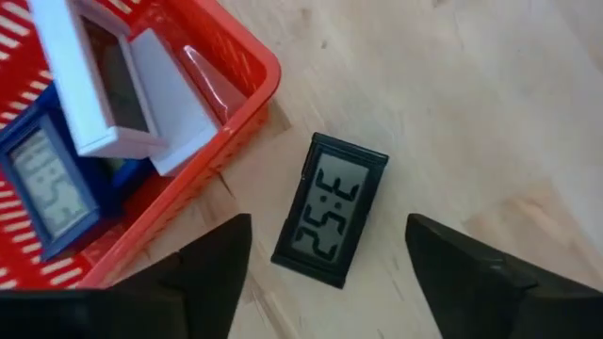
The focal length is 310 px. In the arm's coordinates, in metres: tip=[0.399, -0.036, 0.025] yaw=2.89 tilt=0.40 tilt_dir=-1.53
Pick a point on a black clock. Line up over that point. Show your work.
Black clock: at (342, 170)
Where the gripper would land: (334, 217)
Error right in the picture: about 0.004 m
Error up in the picture: about 0.020 m
Picture right, in the arm's axes = (cos(yaw), sin(yaw)) = (cos(2.89), sin(2.89)) = (-0.969, 0.249)
Picture up, in the arm's axes = (-sin(yaw), cos(yaw)) = (-0.249, -0.969)
Move = error right * picture right + error up * picture up = 0.004 * (-0.969, 0.249) + 0.020 * (-0.249, -0.969) = (-0.009, -0.018) m
Goal = tip + move = (0.399, -0.036) + (-0.009, -0.018) = (0.390, -0.054) m
Distance to move = sqrt((-0.009)^2 + (-0.018)^2) = 0.02012 m
Lined up before moving (within 0.02 m)? 0.02012 >= 0.02, so no
